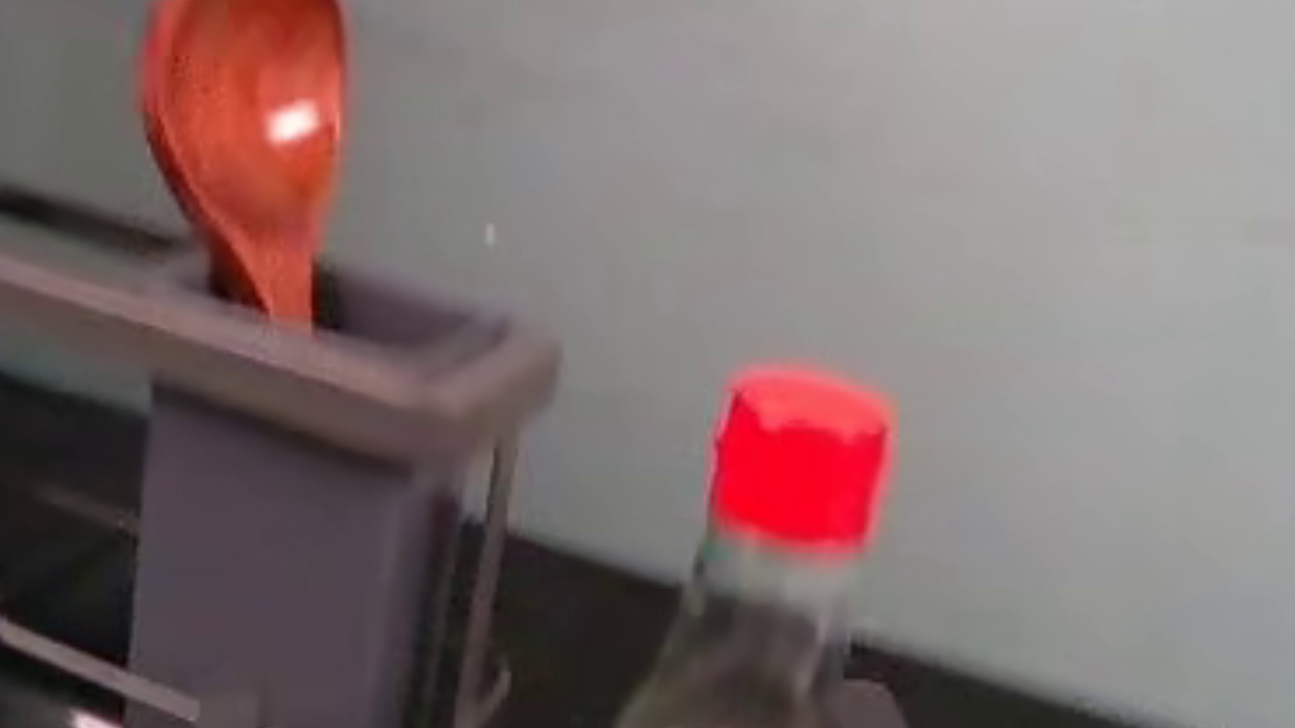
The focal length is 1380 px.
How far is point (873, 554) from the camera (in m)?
0.815
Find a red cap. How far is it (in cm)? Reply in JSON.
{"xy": [806, 435], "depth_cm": 23.0}
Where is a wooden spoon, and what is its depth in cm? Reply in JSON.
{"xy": [246, 40], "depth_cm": 29.7}
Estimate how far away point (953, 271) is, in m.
0.768
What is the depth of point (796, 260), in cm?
79.9
